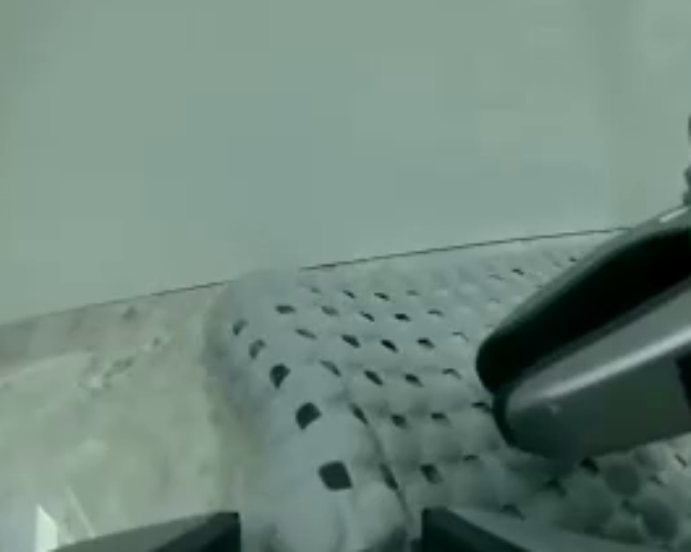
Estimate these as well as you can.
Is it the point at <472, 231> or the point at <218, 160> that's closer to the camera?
the point at <218, 160>
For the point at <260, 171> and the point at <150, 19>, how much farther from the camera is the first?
0.074 m
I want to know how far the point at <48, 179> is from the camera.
0.194 m
